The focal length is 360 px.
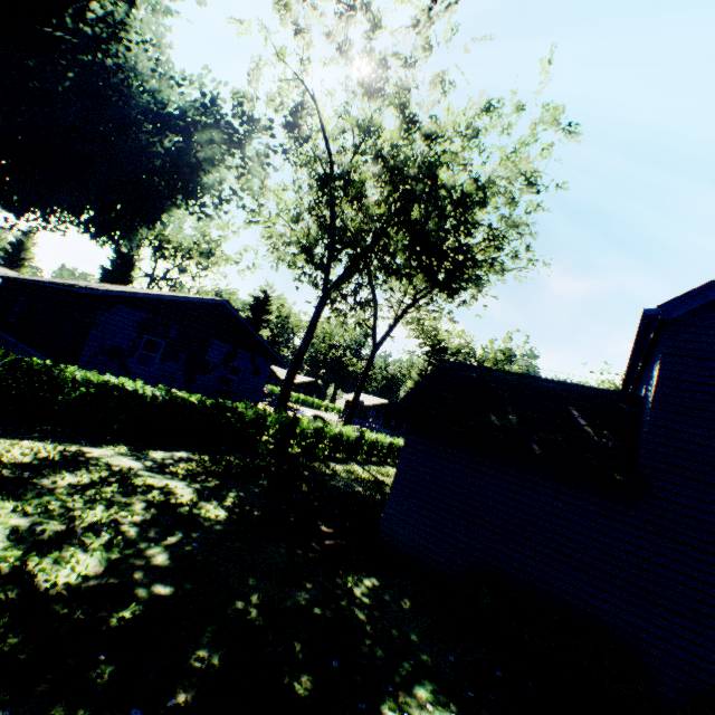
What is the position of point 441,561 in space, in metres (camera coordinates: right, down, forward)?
(2.01, 4.85, 8.51)

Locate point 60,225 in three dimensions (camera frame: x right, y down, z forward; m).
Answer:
(-21.00, -9.37, 25.31)

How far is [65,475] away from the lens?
25.2 feet

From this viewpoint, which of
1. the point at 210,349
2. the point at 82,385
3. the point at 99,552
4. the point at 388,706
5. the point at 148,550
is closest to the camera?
the point at 388,706

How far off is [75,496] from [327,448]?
15.4 meters

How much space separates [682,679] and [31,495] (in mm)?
11778

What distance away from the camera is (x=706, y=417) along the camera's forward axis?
677cm

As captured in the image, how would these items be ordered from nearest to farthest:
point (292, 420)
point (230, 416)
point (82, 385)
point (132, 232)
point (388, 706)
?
point (388, 706) → point (82, 385) → point (230, 416) → point (292, 420) → point (132, 232)

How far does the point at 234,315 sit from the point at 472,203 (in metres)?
15.9

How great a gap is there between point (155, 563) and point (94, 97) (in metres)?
23.1

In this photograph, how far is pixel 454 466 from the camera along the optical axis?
896cm

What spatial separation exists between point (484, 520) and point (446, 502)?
0.94 m

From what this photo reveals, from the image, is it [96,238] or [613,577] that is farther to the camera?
[96,238]

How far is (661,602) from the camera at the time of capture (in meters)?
6.40

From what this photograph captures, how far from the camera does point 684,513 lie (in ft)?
21.6

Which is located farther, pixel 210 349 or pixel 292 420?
pixel 210 349

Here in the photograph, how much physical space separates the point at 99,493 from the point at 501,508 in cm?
863

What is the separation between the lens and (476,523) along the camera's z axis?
8.34 metres

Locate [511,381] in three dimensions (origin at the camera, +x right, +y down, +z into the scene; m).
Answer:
(4.67, 0.73, 10.86)

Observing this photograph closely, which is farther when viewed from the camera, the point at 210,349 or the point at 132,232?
the point at 132,232

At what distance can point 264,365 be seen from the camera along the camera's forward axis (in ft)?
76.0

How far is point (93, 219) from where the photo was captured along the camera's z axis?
20938mm

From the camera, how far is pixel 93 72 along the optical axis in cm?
1802
